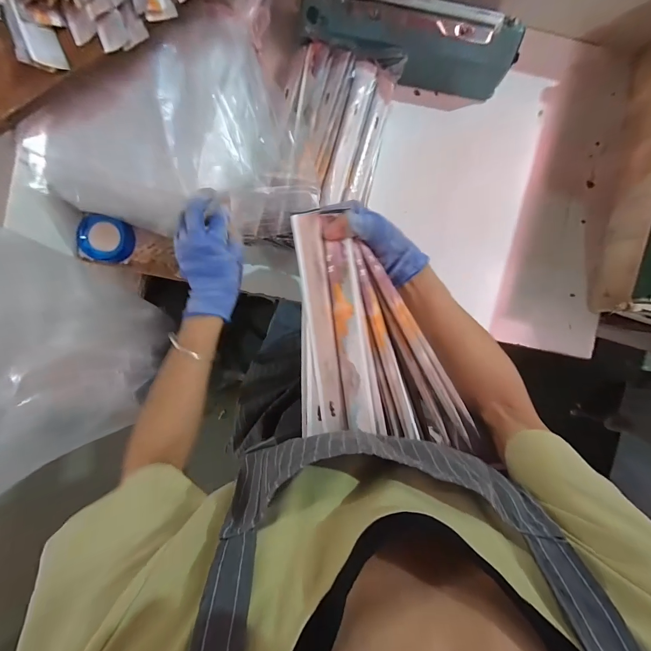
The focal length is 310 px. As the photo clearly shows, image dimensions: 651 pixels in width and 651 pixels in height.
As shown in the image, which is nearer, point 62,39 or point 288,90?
point 62,39

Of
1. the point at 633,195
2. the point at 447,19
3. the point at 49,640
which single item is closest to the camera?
the point at 49,640

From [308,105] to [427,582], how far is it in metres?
0.52

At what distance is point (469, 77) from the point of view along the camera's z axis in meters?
0.47

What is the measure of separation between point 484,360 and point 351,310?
0.497 ft

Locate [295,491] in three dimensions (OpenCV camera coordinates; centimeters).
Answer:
(-2.1, 11.6, 22.0)

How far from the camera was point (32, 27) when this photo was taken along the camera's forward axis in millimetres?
303

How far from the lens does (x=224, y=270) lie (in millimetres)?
379

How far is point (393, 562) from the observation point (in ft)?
0.62

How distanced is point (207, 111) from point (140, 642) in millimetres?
460

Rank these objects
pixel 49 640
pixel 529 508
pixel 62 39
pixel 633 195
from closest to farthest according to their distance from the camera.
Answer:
pixel 49 640 < pixel 529 508 < pixel 62 39 < pixel 633 195

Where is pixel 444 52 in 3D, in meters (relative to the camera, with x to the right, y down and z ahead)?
(0.170, -0.390, 0.450)

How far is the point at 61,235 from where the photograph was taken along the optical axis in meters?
0.43

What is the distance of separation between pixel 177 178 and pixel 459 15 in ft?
1.39

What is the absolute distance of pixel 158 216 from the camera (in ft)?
1.31

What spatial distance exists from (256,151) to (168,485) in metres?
0.39

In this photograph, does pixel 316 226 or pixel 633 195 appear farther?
pixel 633 195

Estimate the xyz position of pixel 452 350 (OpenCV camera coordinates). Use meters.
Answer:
(0.139, 0.027, 0.344)

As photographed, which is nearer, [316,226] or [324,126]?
[316,226]

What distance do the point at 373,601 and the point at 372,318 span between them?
218 millimetres

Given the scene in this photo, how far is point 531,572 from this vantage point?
17.7 centimetres

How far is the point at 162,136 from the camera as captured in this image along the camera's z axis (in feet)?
1.20

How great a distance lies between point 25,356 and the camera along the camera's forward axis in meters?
0.34
